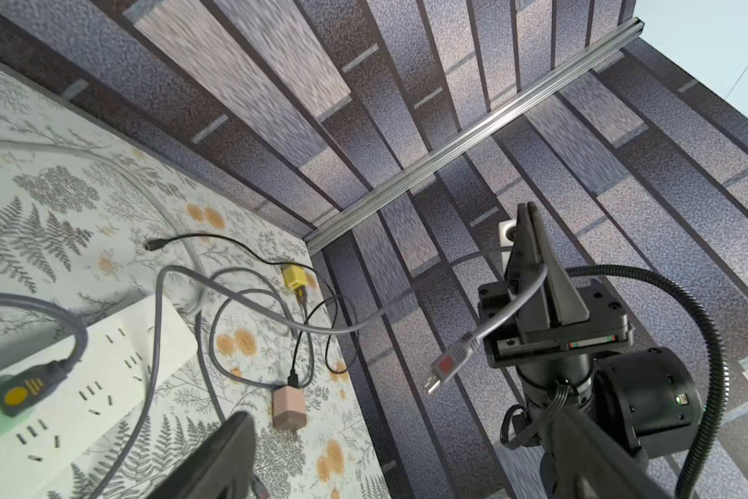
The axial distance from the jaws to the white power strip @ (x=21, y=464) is 7 centimetres.
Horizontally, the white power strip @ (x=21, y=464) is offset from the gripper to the left.
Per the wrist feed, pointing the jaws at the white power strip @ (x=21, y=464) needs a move down.
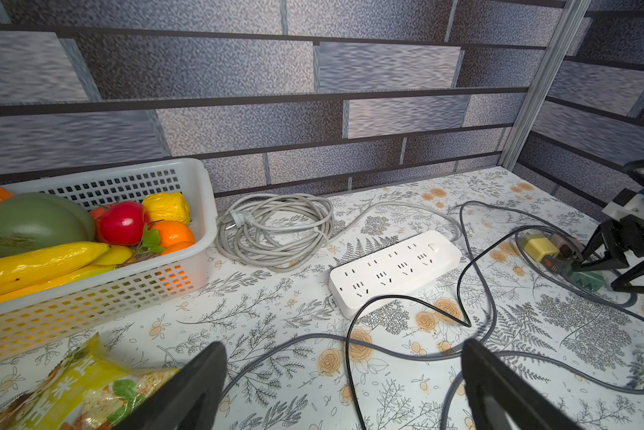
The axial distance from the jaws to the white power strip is 24 centimetres.
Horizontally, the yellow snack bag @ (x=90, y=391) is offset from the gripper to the left.
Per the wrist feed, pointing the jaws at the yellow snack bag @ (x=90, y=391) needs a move down.
